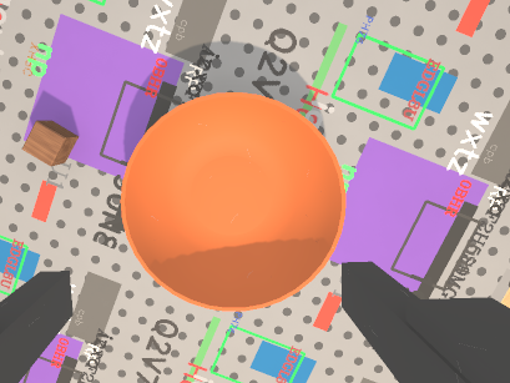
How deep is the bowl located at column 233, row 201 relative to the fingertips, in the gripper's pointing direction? 155 millimeters
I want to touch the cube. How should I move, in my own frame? 121 millimeters to the left, 53 millimeters up, 136 millimeters forward
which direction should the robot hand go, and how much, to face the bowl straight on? 19 millimeters to the right, 5 millimeters up
